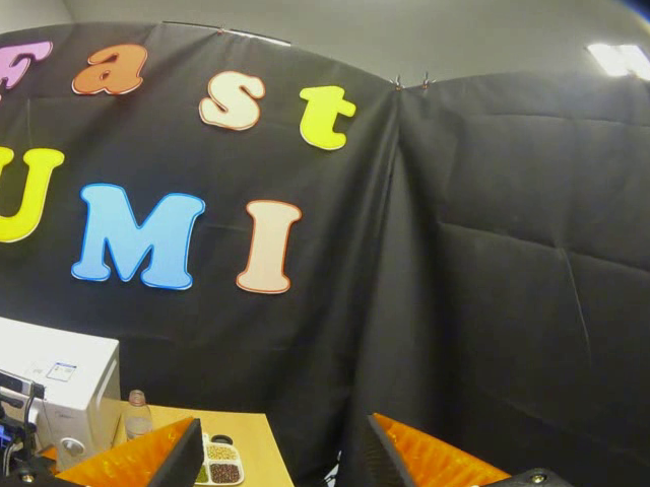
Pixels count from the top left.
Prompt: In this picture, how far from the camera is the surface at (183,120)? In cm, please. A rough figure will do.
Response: Along the camera's viewing axis, the surface at (183,120) is 79 cm out.

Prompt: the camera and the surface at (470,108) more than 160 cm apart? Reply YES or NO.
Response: NO.

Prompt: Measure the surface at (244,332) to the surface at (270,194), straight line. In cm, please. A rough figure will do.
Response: The actual distance between the surface at (244,332) and the surface at (270,194) is close to 44 cm.

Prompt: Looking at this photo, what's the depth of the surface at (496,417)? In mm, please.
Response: Looking through the camera, the surface at (496,417) is about 542 mm away.

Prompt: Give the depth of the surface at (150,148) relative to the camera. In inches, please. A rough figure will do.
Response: From the lens, the surface at (150,148) is about 29 in away.

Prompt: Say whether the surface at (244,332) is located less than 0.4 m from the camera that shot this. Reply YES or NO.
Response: NO.

